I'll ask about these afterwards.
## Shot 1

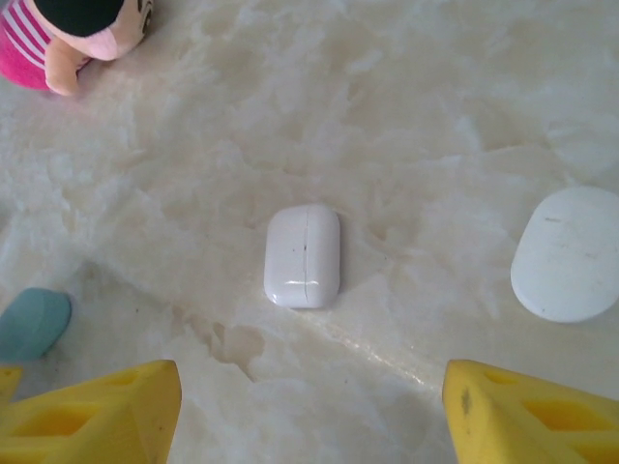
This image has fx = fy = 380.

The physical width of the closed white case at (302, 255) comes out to 43 millimeters.
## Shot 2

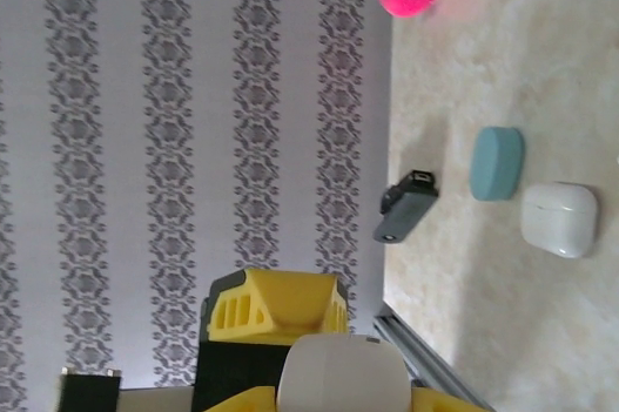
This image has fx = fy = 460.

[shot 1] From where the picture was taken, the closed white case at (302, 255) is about 209 millimeters away.
